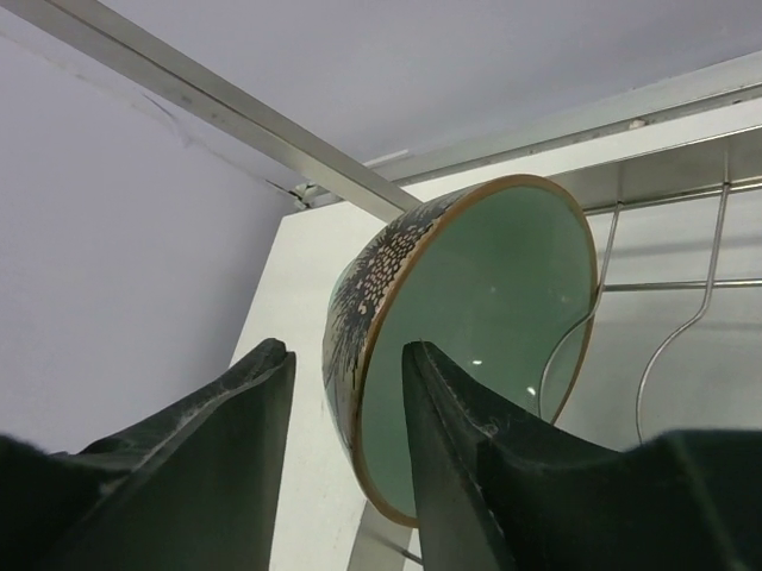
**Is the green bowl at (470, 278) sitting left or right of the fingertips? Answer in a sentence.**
Horizontally, the green bowl at (470, 278) is offset from the gripper to the right.

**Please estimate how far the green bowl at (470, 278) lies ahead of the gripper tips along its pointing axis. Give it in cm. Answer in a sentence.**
In the pointing direction, the distance still to close between the jaws and the green bowl at (470, 278) is 4.5 centimetres.

